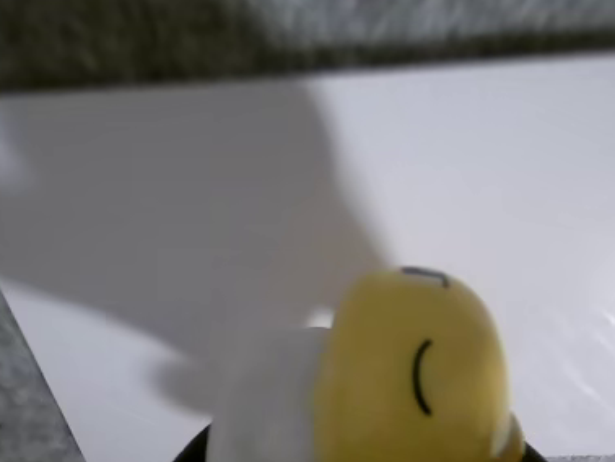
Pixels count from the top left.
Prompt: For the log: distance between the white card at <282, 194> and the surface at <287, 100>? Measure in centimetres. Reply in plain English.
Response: 2.5 cm

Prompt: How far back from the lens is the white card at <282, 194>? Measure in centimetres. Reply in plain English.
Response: 11.6 cm, roughly.

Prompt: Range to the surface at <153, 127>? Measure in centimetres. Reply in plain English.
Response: Somewhere near 10.9 cm.

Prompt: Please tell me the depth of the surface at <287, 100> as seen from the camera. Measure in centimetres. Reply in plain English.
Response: Somewhere near 10.7 cm.

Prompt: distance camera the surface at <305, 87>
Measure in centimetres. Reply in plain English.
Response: I'd say 10.6 cm.

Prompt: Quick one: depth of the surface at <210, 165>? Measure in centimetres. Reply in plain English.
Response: Roughly 11.3 cm.

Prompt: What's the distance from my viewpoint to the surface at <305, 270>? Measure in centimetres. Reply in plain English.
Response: Around 12.4 cm.

